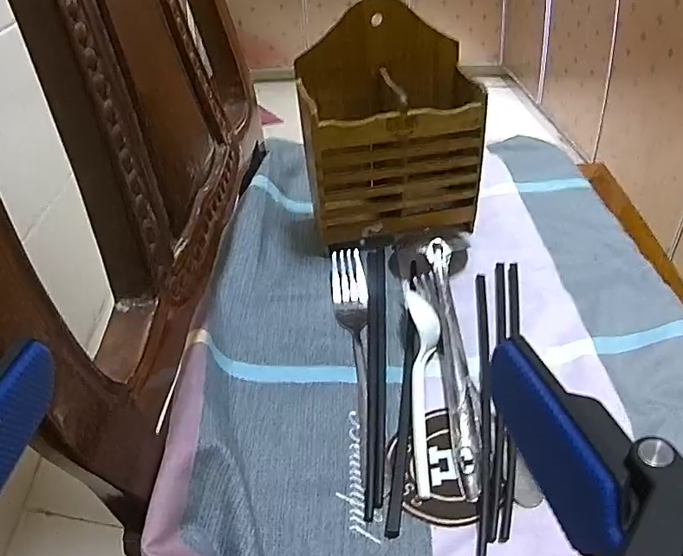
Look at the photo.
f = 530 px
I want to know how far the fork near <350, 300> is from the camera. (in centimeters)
41.7 cm
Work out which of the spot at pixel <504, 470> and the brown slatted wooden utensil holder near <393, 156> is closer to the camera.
the spot at pixel <504, 470>
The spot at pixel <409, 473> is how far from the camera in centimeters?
30.1 cm
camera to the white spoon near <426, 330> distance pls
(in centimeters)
36.4 cm
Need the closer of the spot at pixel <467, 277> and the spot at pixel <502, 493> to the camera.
the spot at pixel <502, 493>
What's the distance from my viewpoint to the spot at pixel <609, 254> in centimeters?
42.8 cm
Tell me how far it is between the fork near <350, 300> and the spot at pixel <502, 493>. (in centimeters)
19.4 cm
